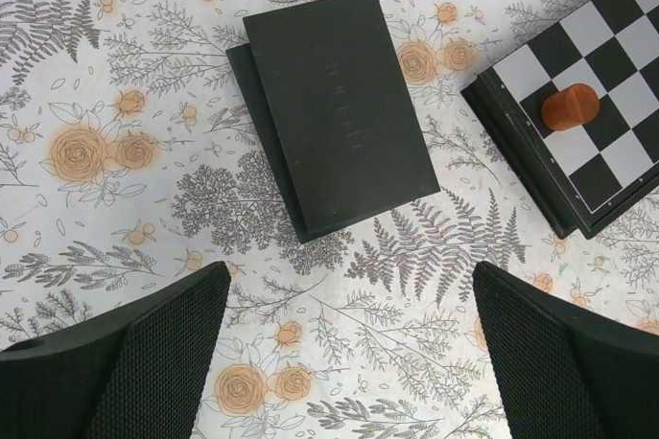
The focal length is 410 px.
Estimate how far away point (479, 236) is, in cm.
35.1
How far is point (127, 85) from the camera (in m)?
0.322
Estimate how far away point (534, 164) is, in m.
0.329
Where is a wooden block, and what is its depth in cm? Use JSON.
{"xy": [570, 108], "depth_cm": 29.7}
